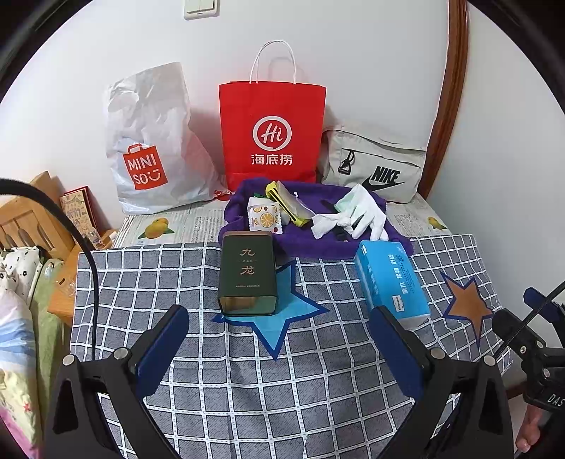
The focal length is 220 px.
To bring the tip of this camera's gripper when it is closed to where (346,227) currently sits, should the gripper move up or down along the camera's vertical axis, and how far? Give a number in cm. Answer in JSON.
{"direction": "up", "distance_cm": 7.2}

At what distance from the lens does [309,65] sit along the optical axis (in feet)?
1.41

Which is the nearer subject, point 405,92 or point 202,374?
point 202,374

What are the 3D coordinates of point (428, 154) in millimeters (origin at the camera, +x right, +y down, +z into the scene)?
(578, -353, 639)

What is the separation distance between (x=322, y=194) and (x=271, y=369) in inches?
16.56

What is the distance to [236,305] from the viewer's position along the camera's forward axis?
289 mm

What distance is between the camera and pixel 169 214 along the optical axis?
0.47 meters

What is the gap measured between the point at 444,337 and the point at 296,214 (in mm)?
364

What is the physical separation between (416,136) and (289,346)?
798 mm

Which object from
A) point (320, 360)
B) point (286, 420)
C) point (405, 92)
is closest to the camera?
point (286, 420)

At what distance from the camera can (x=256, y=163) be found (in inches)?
19.27

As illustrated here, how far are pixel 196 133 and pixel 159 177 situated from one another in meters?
0.23

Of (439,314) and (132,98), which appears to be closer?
(132,98)

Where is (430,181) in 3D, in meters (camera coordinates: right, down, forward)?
(0.609, -0.256, 0.686)

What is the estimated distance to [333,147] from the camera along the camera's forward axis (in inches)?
19.79

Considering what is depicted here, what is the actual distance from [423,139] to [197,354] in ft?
3.04

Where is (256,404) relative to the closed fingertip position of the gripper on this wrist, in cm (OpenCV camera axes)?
(-2.8, 16.6, 8.8)

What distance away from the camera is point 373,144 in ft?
1.59

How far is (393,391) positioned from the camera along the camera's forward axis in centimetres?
23.0

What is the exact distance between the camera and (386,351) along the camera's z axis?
8.5 cm

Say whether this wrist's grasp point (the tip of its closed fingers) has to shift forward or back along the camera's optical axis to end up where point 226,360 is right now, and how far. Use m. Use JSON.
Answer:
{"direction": "forward", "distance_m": 0.123}

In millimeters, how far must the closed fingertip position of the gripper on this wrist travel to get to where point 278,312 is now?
204

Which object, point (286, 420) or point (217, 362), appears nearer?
point (286, 420)

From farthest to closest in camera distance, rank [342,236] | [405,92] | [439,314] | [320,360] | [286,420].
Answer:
1. [405,92]
2. [342,236]
3. [439,314]
4. [320,360]
5. [286,420]

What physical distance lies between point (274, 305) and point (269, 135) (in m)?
0.36

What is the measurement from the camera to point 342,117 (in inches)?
21.63

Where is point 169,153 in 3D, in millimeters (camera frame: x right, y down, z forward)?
(-209, -177, 352)
